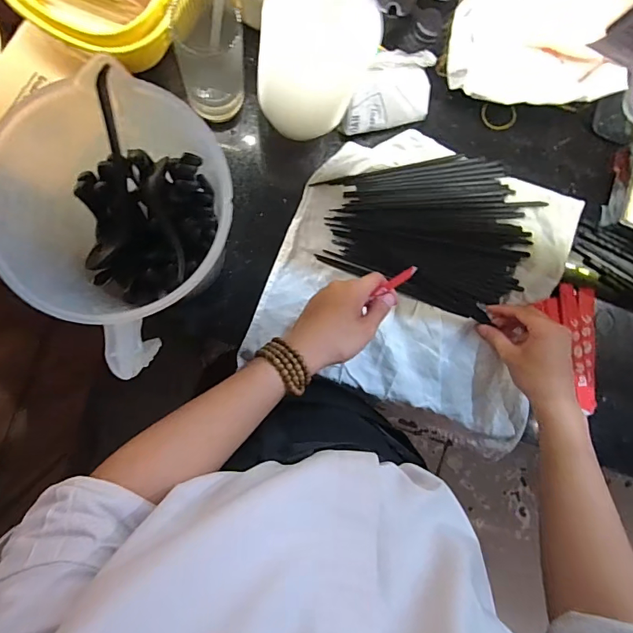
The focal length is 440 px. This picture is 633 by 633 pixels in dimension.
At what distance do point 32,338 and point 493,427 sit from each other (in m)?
0.783

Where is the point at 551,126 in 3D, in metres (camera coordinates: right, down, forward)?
(0.335, -0.273, 0.622)

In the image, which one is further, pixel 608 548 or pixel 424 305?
pixel 424 305

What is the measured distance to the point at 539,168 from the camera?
24.18 inches

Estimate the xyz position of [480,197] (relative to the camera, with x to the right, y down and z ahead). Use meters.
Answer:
(0.223, -0.164, 0.597)

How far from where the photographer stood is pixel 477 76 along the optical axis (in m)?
0.540

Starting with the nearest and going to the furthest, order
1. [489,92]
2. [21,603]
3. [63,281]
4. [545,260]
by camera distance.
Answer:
[21,603]
[63,281]
[489,92]
[545,260]

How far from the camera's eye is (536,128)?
618 mm

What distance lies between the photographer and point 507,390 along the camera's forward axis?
60.3 cm

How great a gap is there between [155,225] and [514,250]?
461 millimetres

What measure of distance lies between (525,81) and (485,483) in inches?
52.65

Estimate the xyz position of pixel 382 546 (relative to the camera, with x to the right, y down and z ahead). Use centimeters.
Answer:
(4.5, 15.6, 31.2)

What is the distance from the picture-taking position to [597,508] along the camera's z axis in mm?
451

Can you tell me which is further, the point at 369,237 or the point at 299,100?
the point at 369,237

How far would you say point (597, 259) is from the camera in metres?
0.615

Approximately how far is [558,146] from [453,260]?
23.4 cm

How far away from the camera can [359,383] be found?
0.576 meters

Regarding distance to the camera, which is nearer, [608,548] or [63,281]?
[63,281]

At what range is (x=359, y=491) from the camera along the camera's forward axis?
1.089 ft

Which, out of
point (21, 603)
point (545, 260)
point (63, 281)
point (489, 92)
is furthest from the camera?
point (545, 260)

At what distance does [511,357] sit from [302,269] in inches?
10.87

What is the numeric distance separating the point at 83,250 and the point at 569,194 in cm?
62.6

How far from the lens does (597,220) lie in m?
0.623
